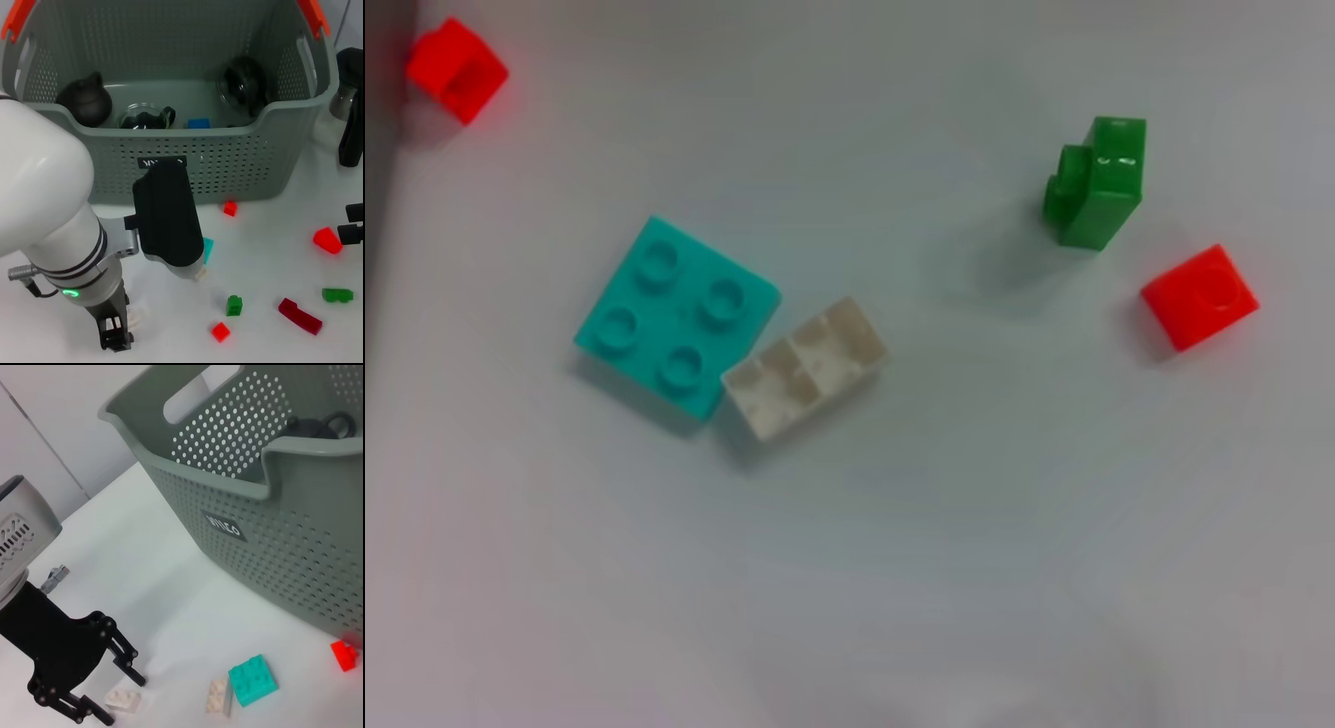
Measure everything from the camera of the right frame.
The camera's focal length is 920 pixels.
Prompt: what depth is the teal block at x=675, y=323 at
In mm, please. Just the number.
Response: 187

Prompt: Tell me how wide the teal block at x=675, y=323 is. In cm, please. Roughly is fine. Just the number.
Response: 3

